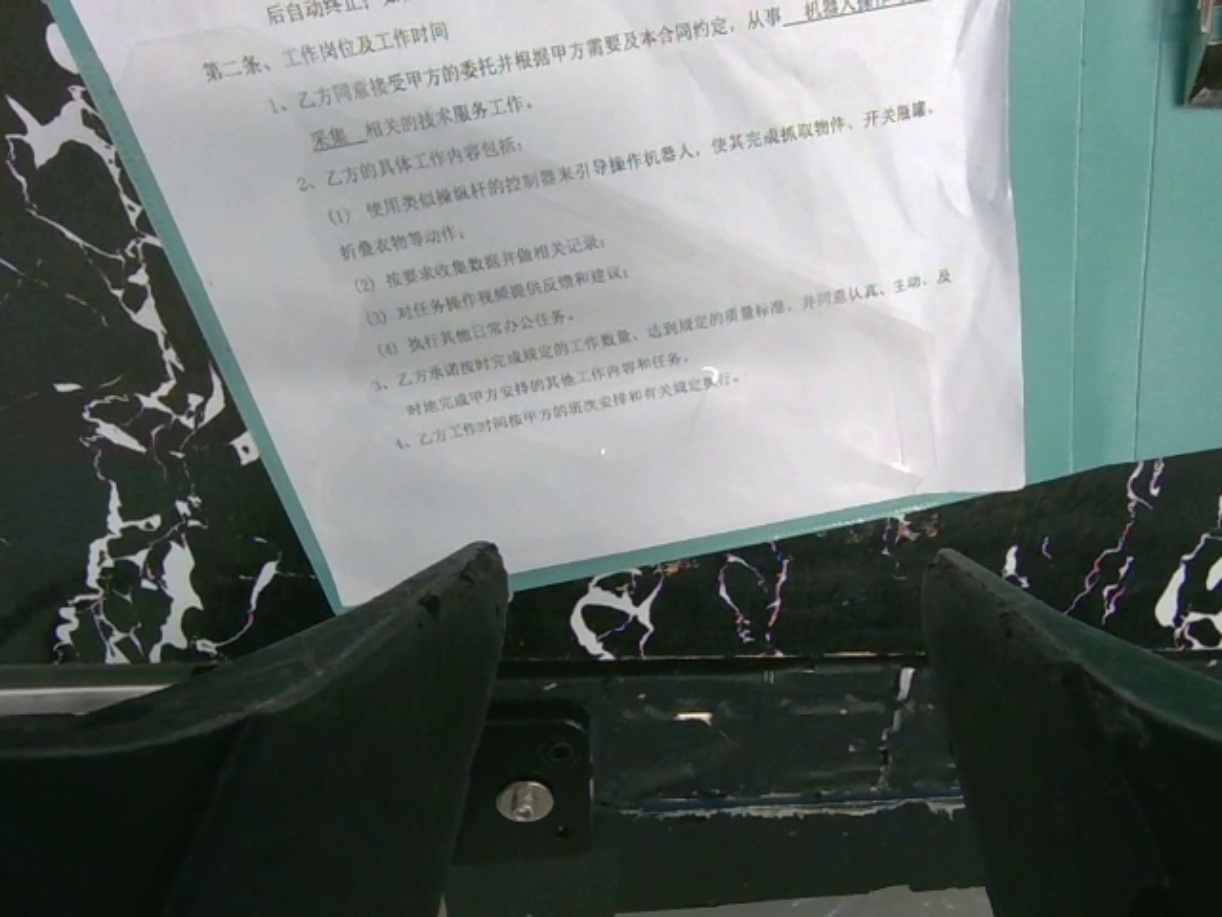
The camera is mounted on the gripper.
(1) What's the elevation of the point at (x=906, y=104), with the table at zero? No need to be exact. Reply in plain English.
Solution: It's 0 mm up.
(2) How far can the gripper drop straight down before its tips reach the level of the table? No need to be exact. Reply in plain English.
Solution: The drop is 94 mm.
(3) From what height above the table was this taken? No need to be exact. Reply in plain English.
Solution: The camera is at 218 mm.
